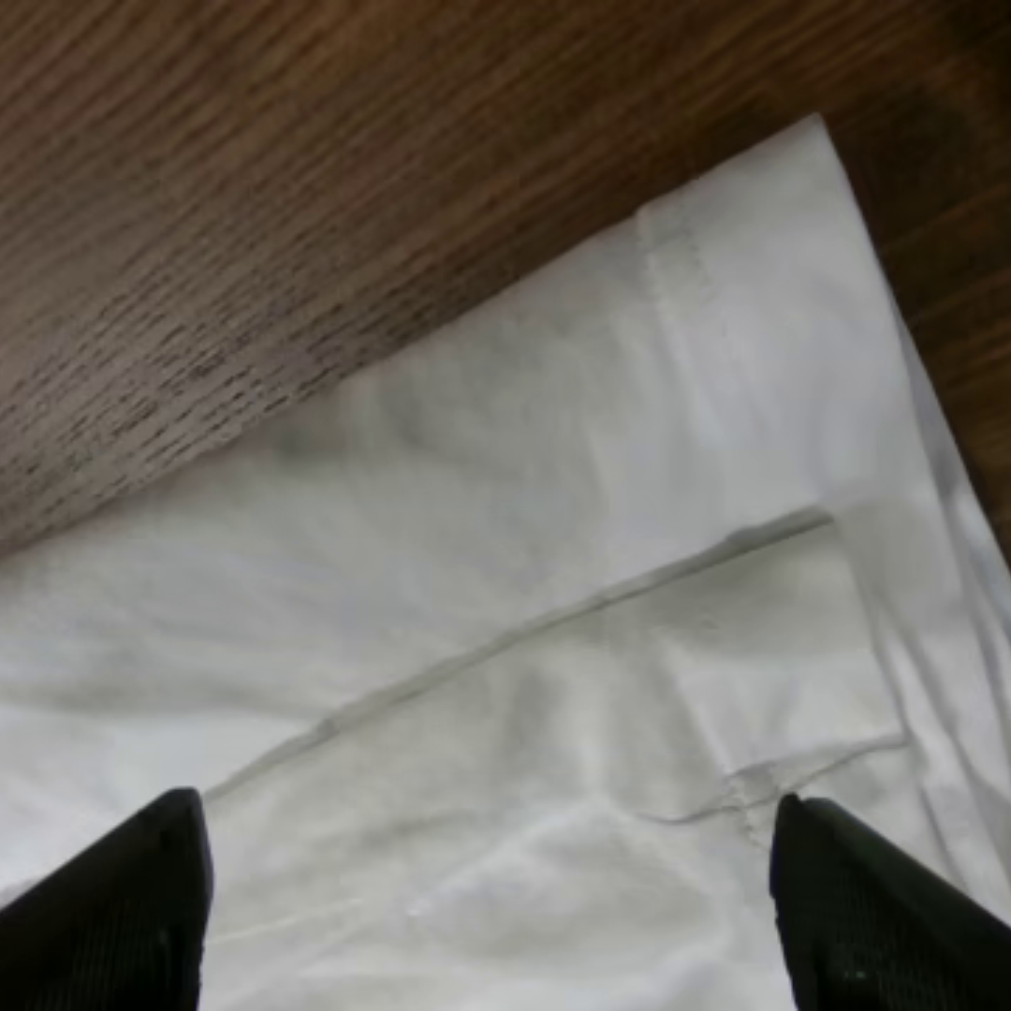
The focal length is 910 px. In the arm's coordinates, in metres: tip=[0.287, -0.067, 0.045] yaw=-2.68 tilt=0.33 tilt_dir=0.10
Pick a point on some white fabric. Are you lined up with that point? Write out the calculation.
White fabric: at (579, 593)
Going straight down, the gripper lands at: (608, 640)
Error right in the picture ≈ -0.004 m
Error up in the picture ≈ 0.008 m
Picture right, in the arm's axes = (cos(yaw), sin(yaw)) = (cos(-2.68), sin(-2.68)) = (-0.895, -0.445)
Picture up, in the arm's axes = (-sin(yaw), cos(yaw)) = (0.445, -0.895)
Move = error right * picture right + error up * picture up = -0.004 * (-0.895, -0.445) + 0.008 * (0.445, -0.895) = (0.007, -0.005) m
Target = tip + move = (0.287, -0.067) + (0.007, -0.005) = (0.294, -0.072) m
Length of the move = sqrt(0.007^2 + (-0.005)^2) = 0.009 m
Lined up (within 0.02 m)? 0.009 < 0.02, so yes
